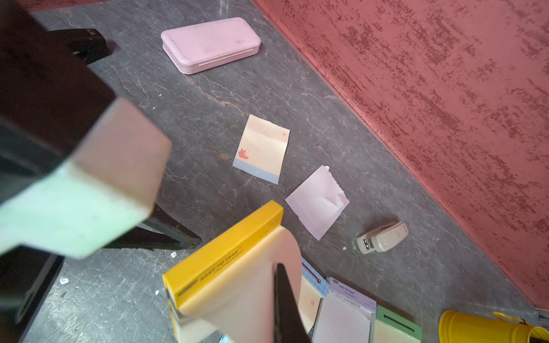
1. For this image, is the torn lilac sheet at (314, 205) less than 20 cm away from the camera?
[a] Yes
[b] No
b
2. For this image, is the surface at (487, 190) less than 100 cm away from the camera?
[a] Yes
[b] No
a
3. For this image, is the surface at (51, 313) less than 9 cm away from the camera?
[a] No
[b] Yes
a
4. For this image, is the surface at (245, 127) less than 80 cm away from the camera?
[a] No
[b] Yes
b
